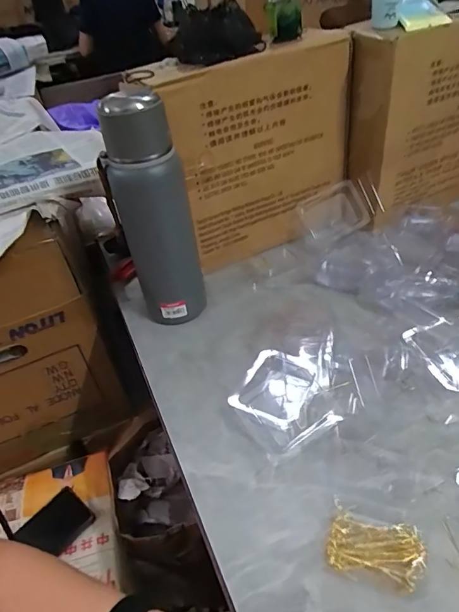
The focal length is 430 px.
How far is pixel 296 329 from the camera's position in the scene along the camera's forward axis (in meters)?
0.529

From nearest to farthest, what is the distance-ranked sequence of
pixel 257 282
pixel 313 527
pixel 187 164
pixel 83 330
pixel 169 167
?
pixel 313 527
pixel 169 167
pixel 187 164
pixel 257 282
pixel 83 330

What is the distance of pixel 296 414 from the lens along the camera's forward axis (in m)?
0.438

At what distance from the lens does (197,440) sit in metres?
0.437

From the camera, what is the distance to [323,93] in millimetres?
582

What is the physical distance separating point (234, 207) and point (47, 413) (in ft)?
1.647

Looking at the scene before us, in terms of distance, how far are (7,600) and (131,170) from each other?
37.4 cm

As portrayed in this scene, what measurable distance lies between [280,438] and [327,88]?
460 millimetres

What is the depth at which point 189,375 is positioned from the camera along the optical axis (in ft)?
1.684

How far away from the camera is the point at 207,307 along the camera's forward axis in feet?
1.952

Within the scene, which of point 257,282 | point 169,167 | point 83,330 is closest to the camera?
point 169,167

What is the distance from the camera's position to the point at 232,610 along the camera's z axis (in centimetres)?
32.4

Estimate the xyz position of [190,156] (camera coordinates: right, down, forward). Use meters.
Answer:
(-0.048, -0.186, 0.534)

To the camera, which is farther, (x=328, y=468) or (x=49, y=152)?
(x=49, y=152)

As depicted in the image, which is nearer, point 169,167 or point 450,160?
point 169,167

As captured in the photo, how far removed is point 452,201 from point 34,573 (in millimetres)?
773

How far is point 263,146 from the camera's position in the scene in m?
0.586

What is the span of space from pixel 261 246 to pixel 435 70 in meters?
0.329

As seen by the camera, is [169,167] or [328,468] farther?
[169,167]

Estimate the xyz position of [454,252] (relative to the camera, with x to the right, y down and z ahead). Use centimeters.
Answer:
(29.3, -7.0, 55.9)

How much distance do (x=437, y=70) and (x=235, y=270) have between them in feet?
1.249

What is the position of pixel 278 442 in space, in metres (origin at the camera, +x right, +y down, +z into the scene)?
(0.048, 0.133, 0.418)

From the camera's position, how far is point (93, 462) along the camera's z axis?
0.739 meters
